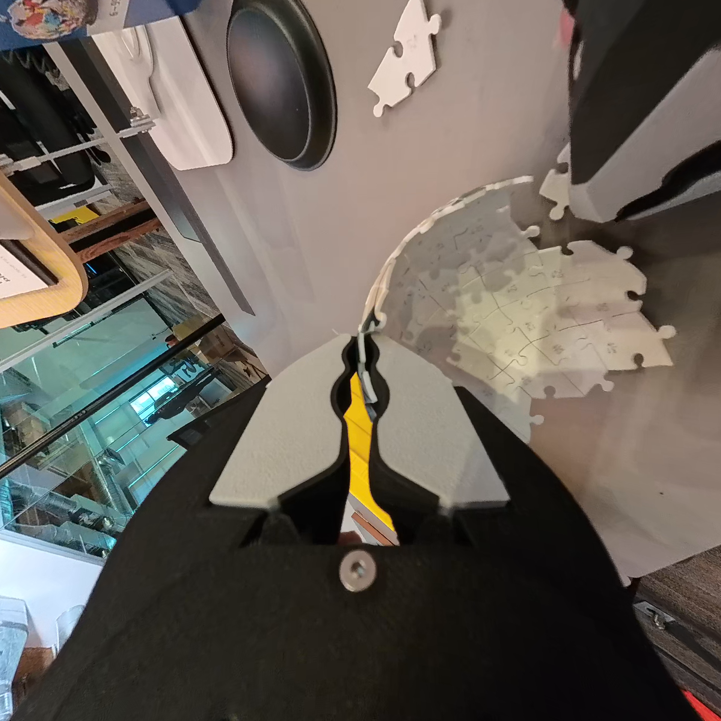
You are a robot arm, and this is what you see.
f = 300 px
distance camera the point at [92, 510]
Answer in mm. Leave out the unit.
4042

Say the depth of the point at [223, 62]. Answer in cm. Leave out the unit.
21.1

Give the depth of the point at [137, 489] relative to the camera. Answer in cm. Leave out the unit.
455.2

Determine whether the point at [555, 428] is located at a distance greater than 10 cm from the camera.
Yep

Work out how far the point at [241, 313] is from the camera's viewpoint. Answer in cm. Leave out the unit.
57.8

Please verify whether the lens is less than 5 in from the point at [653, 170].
Yep

